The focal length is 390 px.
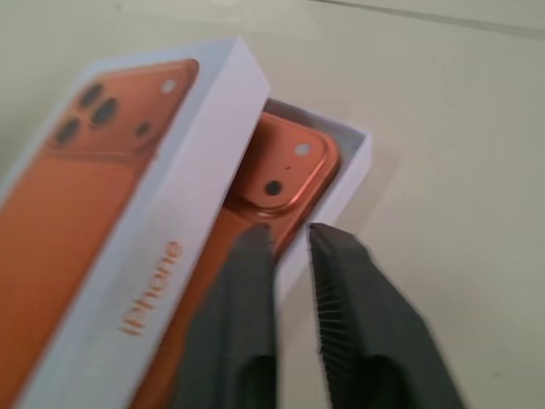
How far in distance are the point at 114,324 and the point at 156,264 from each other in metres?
0.02

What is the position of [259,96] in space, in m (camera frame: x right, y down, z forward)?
(-0.005, -0.041, 0.148)

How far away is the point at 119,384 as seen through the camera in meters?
0.11

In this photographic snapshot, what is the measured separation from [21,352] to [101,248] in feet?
0.12

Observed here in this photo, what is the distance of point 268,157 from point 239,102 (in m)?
0.03

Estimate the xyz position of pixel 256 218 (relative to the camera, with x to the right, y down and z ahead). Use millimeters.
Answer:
(-6, 5, 143)

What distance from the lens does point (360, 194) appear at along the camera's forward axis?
168mm

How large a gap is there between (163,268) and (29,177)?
0.09 meters

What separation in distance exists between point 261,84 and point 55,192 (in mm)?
89

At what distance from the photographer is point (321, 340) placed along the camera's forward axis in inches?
3.08

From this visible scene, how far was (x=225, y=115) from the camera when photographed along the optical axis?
0.14 m

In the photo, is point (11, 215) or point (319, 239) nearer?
point (319, 239)

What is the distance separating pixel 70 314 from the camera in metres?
0.10

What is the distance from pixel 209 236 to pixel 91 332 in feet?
0.17

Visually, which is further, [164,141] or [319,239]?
[164,141]

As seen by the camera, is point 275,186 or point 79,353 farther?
point 275,186

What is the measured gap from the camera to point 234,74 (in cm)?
13.8

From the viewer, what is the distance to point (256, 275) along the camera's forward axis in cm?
7.2

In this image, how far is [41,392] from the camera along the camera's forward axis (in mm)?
96

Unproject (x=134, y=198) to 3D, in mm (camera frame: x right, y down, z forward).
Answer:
(-43, -2, 119)

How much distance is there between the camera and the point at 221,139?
13.4cm
